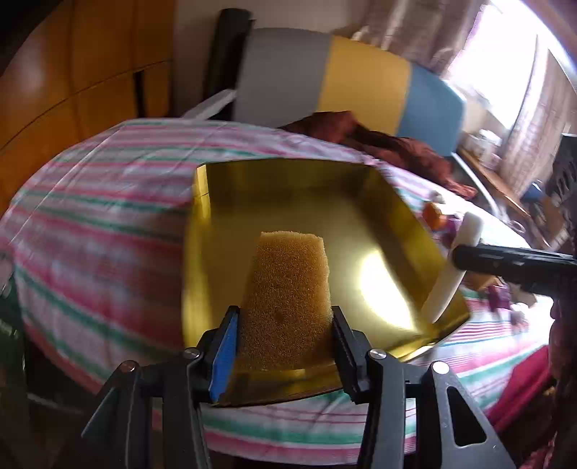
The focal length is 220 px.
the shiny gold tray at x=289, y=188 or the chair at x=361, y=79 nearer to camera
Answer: the shiny gold tray
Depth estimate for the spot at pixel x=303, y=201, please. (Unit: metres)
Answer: 0.316m
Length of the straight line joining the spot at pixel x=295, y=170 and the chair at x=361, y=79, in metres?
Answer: 0.804m
